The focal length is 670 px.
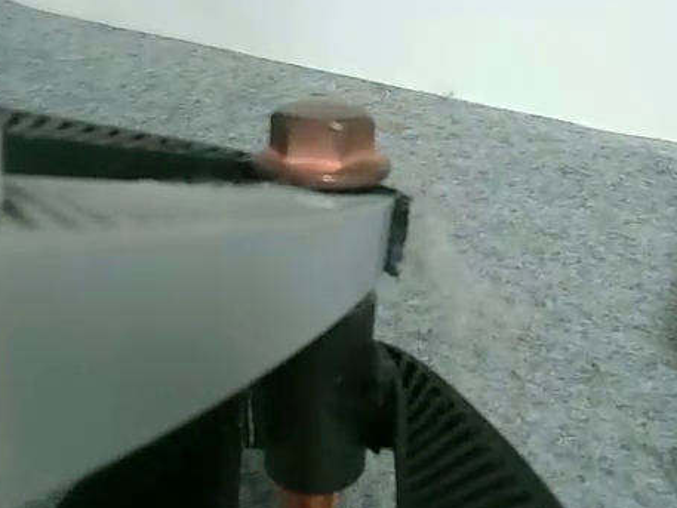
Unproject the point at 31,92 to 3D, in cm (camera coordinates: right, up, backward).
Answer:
(-21.3, 11.2, -47.1)

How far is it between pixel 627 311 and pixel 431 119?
0.20 m

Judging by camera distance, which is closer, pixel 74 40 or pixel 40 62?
pixel 40 62

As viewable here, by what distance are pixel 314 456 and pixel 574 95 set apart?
357 millimetres

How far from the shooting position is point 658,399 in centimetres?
23.8

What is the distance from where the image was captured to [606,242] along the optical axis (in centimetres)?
31.6

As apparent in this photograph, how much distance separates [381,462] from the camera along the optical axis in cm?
22.0

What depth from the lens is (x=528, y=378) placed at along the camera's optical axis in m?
0.25

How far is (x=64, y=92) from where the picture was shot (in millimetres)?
471

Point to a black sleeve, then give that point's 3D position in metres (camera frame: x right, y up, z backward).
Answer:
[316,410], at (-0.004, -0.026, -0.113)

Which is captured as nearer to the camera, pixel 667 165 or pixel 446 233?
pixel 446 233

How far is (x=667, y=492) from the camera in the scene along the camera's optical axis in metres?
0.21

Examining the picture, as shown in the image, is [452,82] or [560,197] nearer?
[560,197]

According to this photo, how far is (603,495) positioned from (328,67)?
1.184 feet

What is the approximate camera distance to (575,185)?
0.36 meters

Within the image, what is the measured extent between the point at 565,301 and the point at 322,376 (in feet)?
0.65

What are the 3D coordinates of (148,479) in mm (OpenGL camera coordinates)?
(-25, -29, -89)

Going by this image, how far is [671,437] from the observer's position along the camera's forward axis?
224 millimetres
